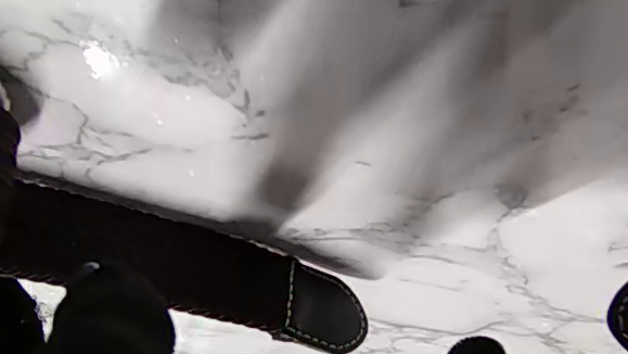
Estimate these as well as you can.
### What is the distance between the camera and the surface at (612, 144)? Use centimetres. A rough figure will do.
Around 14 cm.

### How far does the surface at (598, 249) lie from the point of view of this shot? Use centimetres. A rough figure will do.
19 cm, roughly.

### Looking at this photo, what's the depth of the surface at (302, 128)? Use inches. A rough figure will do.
It's 6 in away.

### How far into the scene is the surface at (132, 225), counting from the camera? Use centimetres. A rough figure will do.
I'd say 19 cm.

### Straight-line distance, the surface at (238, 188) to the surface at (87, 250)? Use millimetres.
My estimate is 50 mm.

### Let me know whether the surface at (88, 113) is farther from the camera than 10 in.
no

